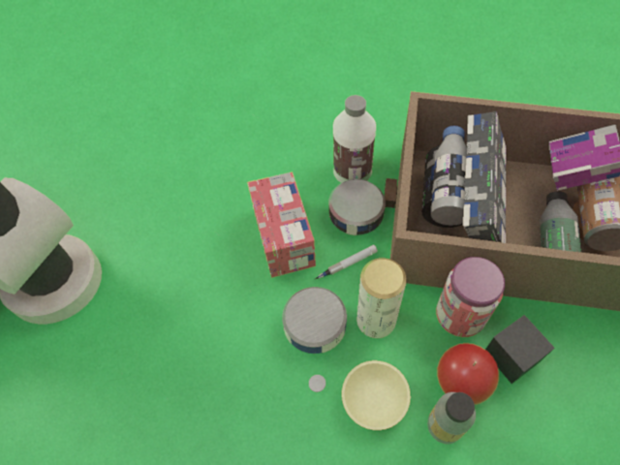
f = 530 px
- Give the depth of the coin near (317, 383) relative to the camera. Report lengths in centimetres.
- Roughly 68.0 centimetres.
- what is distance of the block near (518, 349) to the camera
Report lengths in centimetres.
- The block near (518, 349) sits about 63.7 centimetres away.
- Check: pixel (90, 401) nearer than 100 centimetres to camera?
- Yes
